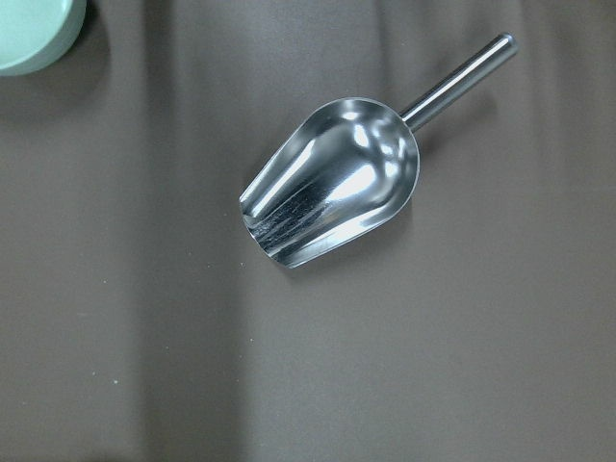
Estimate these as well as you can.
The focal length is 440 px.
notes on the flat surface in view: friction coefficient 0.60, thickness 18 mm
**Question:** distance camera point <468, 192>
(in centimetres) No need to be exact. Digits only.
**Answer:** 37

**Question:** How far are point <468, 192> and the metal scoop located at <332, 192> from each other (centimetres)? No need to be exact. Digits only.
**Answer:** 12

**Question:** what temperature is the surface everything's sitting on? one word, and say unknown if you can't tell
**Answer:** unknown

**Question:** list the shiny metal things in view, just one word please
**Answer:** scoop

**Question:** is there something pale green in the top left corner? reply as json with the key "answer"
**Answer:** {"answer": "yes"}

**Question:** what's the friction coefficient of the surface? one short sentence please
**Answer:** the surface's friction coefficient is 0.60.

